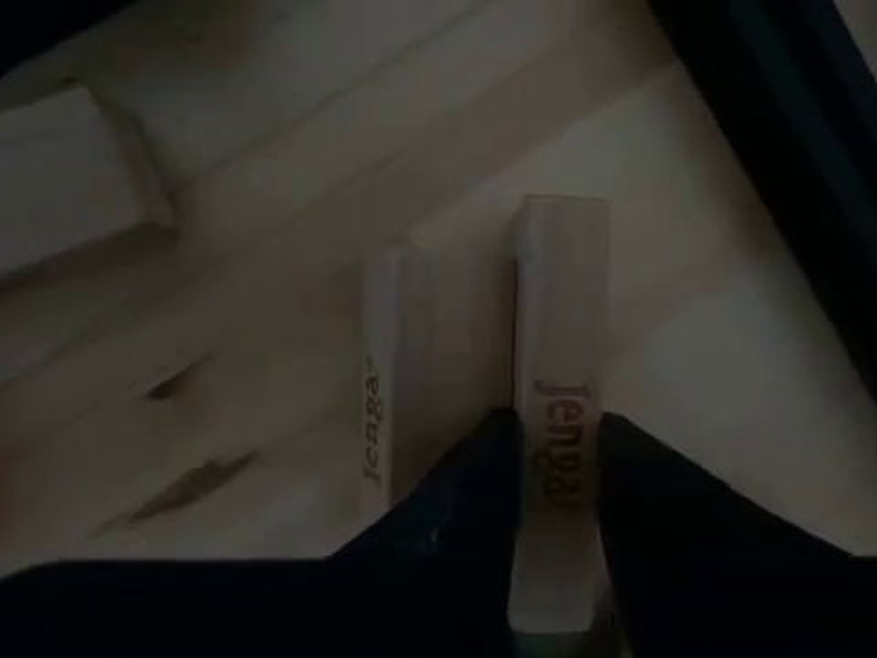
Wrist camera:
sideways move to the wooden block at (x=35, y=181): 83 mm left
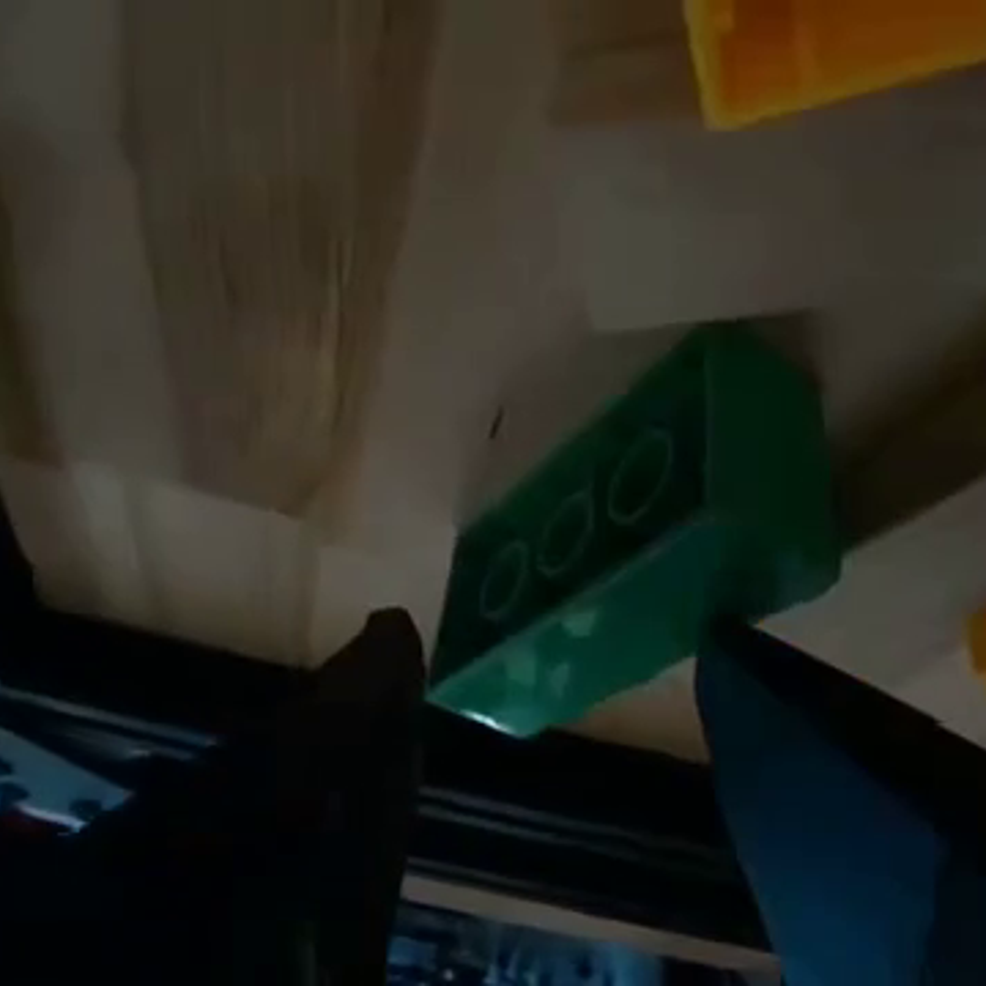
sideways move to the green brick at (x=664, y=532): 9 mm right
